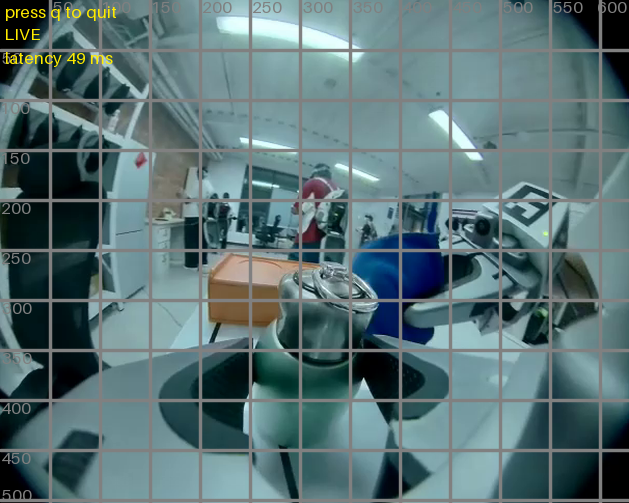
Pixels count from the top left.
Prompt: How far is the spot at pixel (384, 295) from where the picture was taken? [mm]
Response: 120 mm

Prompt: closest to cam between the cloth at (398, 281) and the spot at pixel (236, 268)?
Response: the cloth at (398, 281)

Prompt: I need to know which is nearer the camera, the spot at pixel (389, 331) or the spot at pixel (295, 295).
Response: the spot at pixel (295, 295)

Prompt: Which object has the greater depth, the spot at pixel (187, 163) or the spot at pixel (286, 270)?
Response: the spot at pixel (187, 163)

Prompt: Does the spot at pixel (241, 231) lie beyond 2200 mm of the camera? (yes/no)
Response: yes

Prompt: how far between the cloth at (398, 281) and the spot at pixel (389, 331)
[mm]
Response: 44 mm

